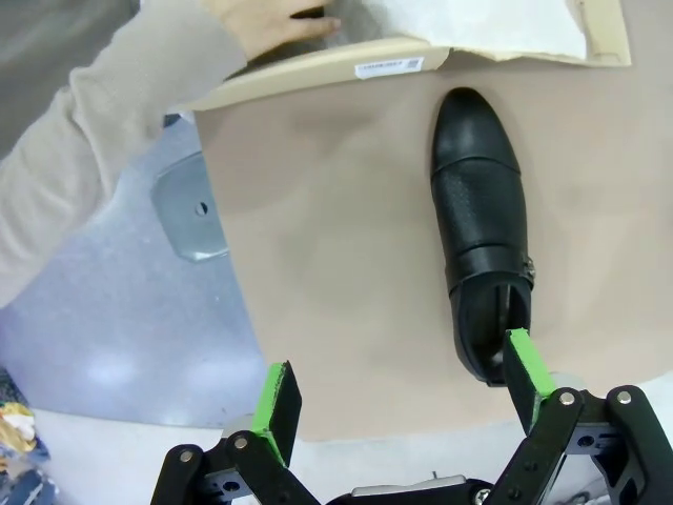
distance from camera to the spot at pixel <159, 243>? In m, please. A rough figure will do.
1.39 meters
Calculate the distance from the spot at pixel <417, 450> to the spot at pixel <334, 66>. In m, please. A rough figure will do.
1.76 meters
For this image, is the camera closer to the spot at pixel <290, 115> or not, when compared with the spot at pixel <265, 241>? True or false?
true
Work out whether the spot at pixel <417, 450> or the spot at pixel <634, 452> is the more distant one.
the spot at pixel <417, 450>
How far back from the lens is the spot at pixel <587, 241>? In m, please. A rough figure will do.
0.35 meters
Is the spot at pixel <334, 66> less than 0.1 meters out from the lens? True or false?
false
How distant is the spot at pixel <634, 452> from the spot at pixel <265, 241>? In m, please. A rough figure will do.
0.37 meters
